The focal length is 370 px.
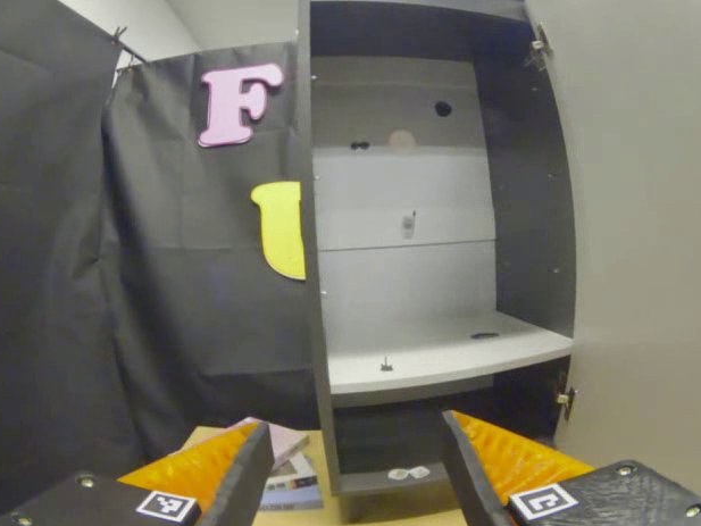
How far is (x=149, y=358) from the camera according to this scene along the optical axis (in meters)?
0.918

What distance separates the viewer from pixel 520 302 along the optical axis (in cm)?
64.5

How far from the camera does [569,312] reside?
0.490 m

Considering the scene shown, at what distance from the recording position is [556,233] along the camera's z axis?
0.516 meters

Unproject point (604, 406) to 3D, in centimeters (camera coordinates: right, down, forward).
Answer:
(34.6, 23.4, 37.3)

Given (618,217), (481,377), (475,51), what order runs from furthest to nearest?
(481,377), (475,51), (618,217)

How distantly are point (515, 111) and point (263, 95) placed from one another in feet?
2.568

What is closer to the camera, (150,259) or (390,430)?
(390,430)

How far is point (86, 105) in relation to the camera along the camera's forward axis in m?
0.816

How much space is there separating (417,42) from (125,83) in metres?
1.056

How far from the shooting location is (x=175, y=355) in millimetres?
930

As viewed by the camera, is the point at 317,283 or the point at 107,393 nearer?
the point at 317,283

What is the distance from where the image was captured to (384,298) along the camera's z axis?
0.720 metres

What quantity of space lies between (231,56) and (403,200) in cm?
90.5

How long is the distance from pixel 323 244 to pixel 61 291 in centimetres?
72.6

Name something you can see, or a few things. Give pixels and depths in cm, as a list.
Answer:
- grey cabinet (416,159): 70.6 cm

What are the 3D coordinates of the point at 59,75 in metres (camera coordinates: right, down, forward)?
(-0.857, -0.593, 0.661)

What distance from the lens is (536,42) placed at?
16.40 inches
